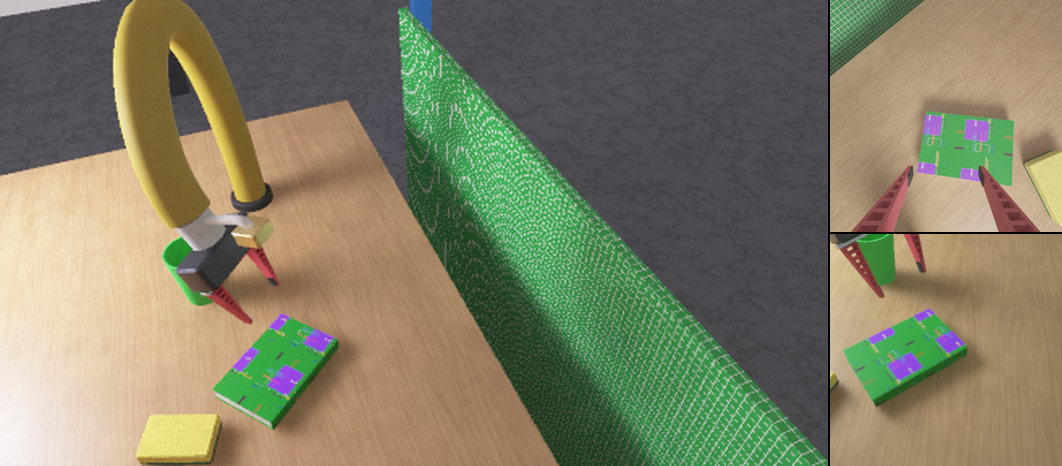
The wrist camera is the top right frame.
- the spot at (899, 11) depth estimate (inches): 19.4
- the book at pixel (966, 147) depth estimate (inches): 10.0
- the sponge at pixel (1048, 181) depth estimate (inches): 9.1
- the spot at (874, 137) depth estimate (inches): 11.4
